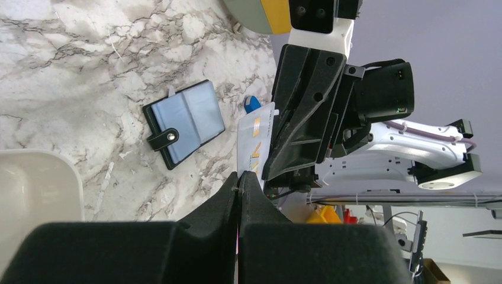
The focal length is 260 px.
the card holder at column 183, row 115, width

about 96 mm

I'd like the distance from the camera to the strap at column 163, row 139.

about 356 mm

